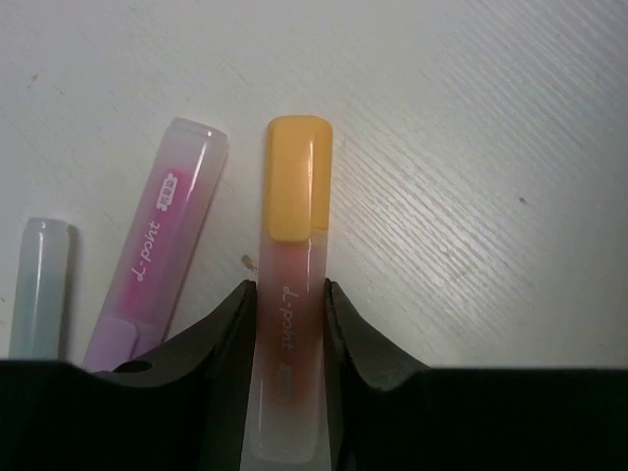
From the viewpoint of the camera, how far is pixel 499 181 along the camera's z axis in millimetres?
150

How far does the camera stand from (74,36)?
0.164 metres

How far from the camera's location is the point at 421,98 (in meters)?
0.154

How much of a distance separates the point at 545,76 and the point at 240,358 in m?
0.144

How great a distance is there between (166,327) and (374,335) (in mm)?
89

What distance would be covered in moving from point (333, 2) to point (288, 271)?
104 mm

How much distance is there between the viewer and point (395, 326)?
0.148 m

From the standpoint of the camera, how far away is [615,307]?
144 millimetres

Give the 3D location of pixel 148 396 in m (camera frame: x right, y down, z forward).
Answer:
(-0.019, 0.019, 0.048)

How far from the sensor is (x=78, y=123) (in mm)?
161

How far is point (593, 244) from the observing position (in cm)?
14.6

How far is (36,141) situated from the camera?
0.531ft

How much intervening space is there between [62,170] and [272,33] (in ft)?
0.319

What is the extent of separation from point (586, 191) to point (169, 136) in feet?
0.492

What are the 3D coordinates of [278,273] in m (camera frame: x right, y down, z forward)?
(-0.012, 0.013, 0.137)

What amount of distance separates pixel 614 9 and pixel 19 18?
0.746 feet

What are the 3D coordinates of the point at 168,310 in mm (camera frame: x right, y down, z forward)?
(-53, 27, 148)

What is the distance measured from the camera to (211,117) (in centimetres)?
15.8
